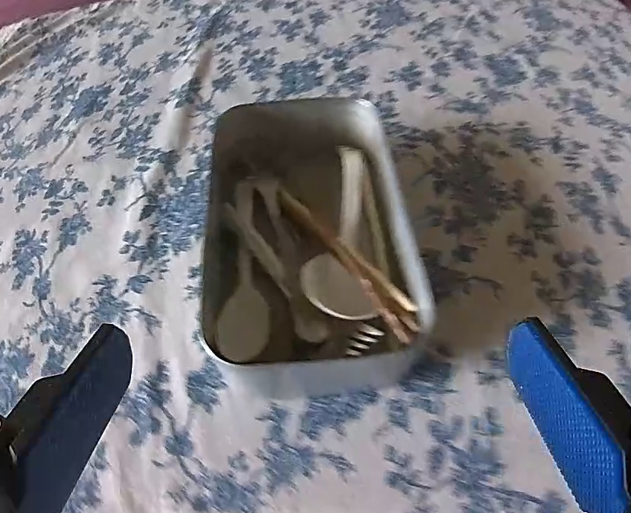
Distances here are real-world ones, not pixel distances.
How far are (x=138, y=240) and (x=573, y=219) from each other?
1.130ft

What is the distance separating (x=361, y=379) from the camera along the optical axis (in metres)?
0.251

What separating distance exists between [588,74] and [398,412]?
464mm

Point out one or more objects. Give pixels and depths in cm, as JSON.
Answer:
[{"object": "fork", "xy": [364, 338], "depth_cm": 27.3}, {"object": "grey metal tray", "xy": [322, 373], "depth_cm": 23.6}]

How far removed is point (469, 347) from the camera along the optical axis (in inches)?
11.21

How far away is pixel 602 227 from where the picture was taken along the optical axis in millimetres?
335

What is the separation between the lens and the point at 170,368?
0.281 m

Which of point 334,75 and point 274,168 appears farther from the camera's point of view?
point 334,75

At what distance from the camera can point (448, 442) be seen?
9.87 inches

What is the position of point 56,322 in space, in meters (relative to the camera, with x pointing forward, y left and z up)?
(0.297, 0.184, -0.052)

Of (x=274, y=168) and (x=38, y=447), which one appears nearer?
(x=38, y=447)

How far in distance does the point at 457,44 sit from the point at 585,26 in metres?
0.248

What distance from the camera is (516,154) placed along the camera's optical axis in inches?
15.22

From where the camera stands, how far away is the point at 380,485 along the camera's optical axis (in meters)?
0.239

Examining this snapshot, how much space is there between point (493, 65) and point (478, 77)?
36 millimetres

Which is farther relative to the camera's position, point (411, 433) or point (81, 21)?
point (81, 21)

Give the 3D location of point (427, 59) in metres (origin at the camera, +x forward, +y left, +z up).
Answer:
(0.476, -0.125, 0.216)

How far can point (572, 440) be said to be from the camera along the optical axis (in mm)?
82
